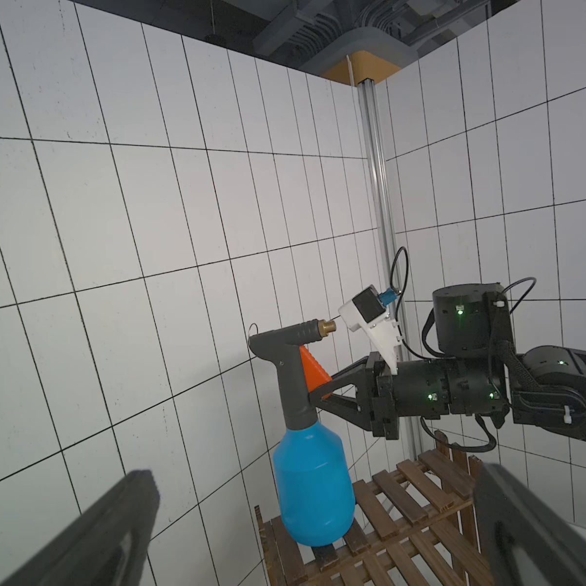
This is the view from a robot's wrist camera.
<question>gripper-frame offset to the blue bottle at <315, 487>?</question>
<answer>0.019 meters to the right, 0.257 meters down, 0.173 meters forward</answer>
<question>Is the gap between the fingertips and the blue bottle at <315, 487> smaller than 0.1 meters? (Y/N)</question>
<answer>N</answer>
